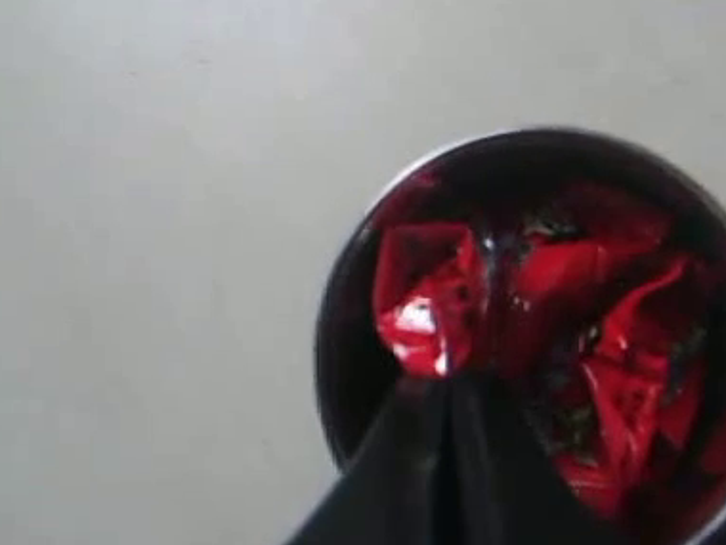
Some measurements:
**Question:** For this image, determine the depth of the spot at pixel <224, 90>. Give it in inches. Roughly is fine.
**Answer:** 9 in

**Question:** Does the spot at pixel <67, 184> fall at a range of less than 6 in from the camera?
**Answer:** no

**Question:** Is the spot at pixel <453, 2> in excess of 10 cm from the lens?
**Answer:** yes

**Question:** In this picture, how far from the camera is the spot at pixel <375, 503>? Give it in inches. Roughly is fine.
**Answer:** 3 in

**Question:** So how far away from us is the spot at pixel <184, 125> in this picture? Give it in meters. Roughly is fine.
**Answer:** 0.24 m

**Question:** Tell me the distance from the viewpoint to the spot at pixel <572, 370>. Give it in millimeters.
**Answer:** 146 mm

